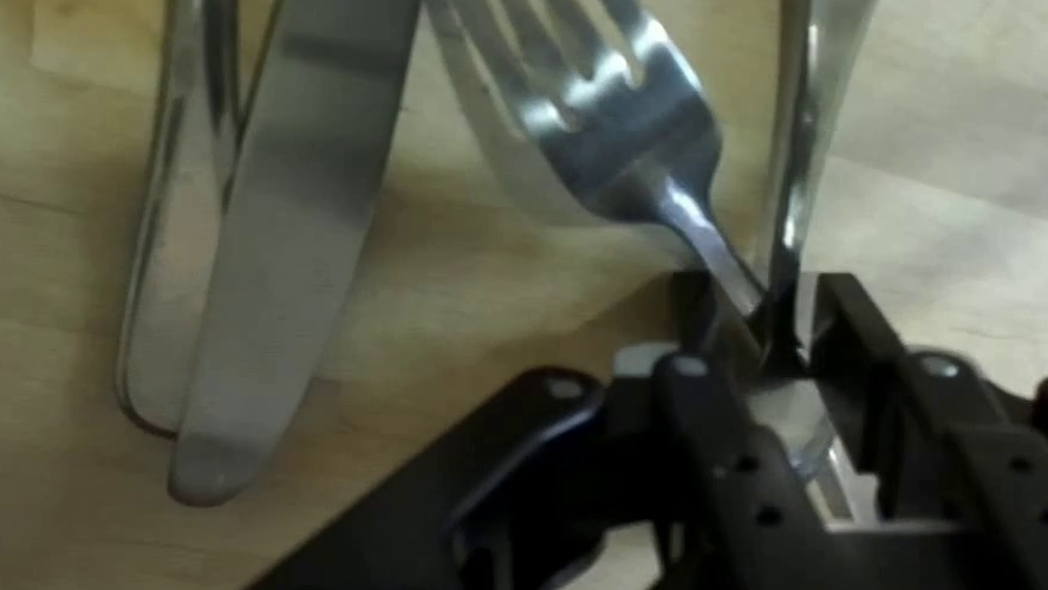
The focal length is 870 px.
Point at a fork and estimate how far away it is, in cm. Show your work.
Location: (594, 127)
Edges: (495, 172), (674, 45)
Apparent size = √((674 − 495)² + (172 − 45)²) = 219 px
True size ≈ 3.8 cm
Depth = focal length × true size / apparent size = 870 × 3.8 / 219 = 15.1 cm
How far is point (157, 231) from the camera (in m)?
0.144
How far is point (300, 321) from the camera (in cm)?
15.3
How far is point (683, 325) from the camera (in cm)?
14.8
